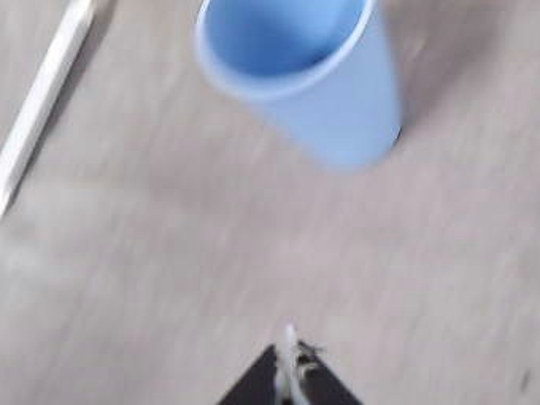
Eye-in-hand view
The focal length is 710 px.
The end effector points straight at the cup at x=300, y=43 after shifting 0.3 inches right and 1.0 inches up.
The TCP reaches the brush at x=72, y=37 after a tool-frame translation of 5.9 inches left, 0.5 inches up and 15.6 inches forward.
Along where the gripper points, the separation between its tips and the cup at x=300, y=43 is 10.8 inches.
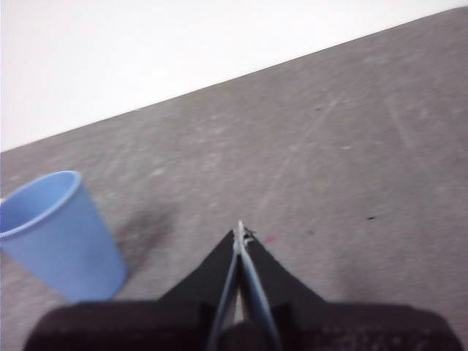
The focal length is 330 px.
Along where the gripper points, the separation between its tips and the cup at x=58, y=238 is 4.0 inches.
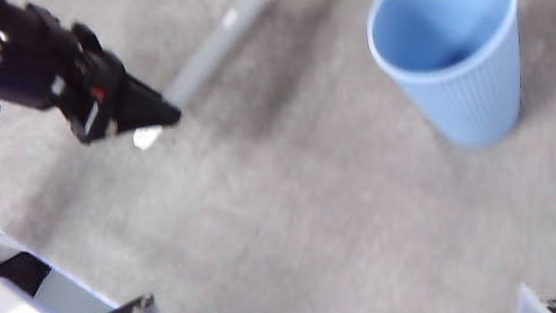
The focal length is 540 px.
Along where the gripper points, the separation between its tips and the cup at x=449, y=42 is 10.5 inches.
